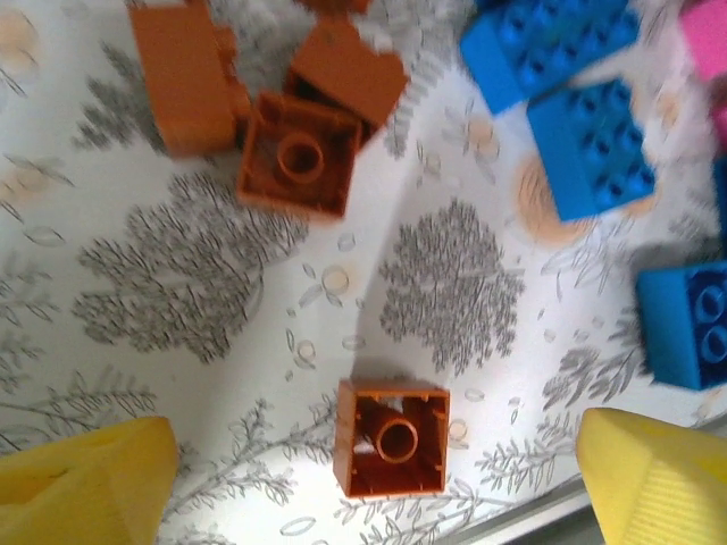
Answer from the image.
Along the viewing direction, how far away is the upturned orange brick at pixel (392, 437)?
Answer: 14.3 centimeters
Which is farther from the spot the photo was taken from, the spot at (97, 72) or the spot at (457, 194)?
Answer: the spot at (457, 194)
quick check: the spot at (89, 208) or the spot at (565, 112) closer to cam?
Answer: the spot at (89, 208)
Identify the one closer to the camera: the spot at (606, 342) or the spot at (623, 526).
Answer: the spot at (623, 526)
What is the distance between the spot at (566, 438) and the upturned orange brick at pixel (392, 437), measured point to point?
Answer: 8.1 centimeters
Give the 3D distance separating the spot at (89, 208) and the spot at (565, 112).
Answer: 16.3 centimeters
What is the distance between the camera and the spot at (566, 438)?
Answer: 17.7 centimeters
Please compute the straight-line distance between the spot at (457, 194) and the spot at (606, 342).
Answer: 9.0 centimeters
